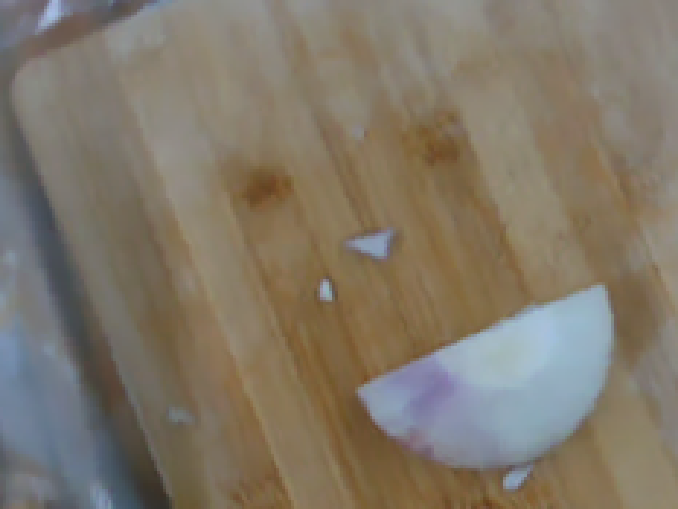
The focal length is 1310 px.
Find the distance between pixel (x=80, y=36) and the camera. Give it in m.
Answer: Depth: 0.477 m.
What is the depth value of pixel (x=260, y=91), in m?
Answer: Pixel (x=260, y=91) sits about 0.454 m away.
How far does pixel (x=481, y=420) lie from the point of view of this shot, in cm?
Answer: Its depth is about 39.8 cm.
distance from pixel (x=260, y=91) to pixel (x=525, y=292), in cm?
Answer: The distance is about 11.2 cm.
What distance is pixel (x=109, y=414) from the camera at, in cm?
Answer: 46.7 cm.
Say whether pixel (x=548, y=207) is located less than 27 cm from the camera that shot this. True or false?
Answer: False.
